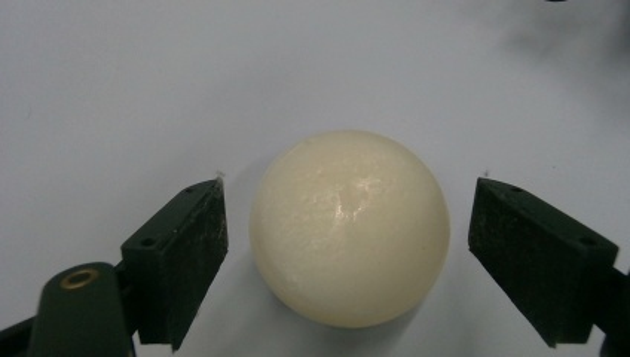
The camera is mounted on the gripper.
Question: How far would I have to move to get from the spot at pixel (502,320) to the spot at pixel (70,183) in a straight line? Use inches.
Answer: approx. 7.4 in

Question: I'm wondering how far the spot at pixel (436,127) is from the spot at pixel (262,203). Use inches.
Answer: approx. 3.8 in

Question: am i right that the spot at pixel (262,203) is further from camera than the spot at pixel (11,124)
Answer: nope

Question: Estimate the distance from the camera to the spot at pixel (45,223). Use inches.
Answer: approx. 5.3 in

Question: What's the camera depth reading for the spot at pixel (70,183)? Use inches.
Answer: approx. 5.6 in

